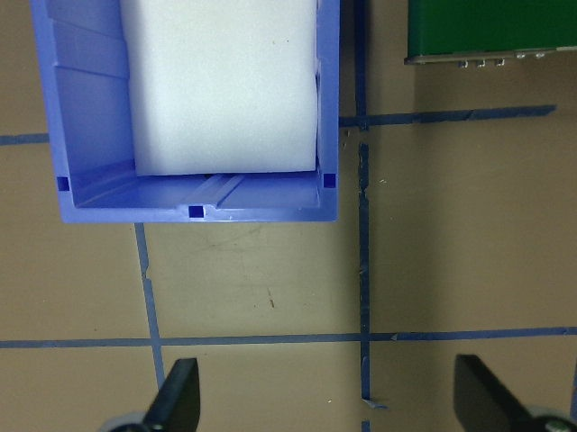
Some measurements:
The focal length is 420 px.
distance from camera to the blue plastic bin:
12.2 in.
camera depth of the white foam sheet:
14.9 in.
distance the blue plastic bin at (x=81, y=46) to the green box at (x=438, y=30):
10.7 in.
